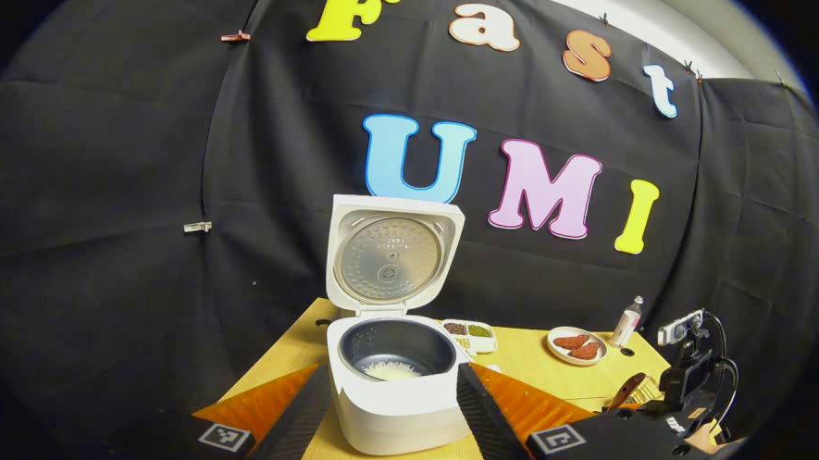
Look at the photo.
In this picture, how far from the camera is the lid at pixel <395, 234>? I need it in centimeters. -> 50.6 centimeters
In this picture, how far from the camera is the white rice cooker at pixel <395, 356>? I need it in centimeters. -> 55.2 centimeters
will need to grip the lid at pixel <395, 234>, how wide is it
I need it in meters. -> 0.230 meters
